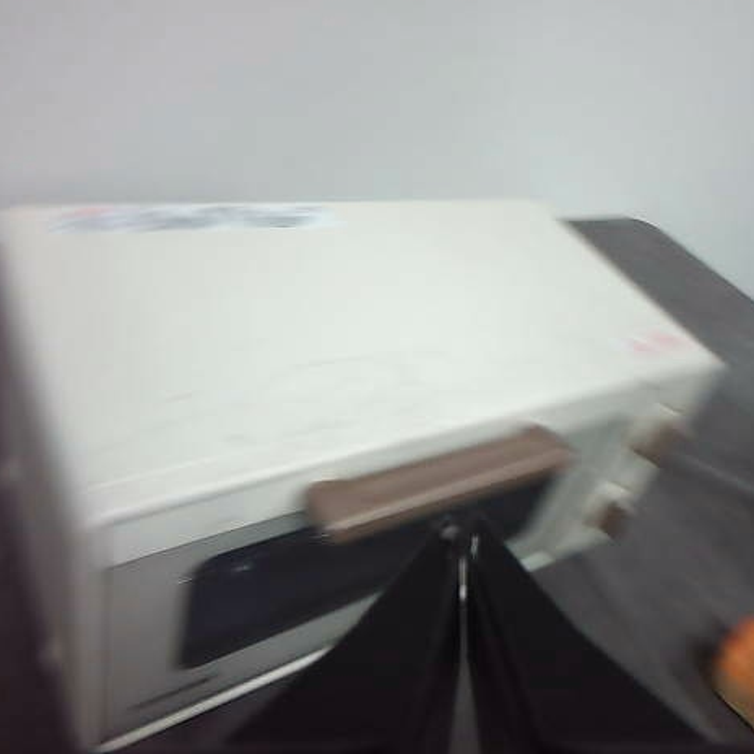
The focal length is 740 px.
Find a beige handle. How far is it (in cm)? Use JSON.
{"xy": [351, 509], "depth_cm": 30.2}
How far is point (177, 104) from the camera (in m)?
0.666
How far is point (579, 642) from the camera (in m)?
0.082
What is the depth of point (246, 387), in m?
0.319
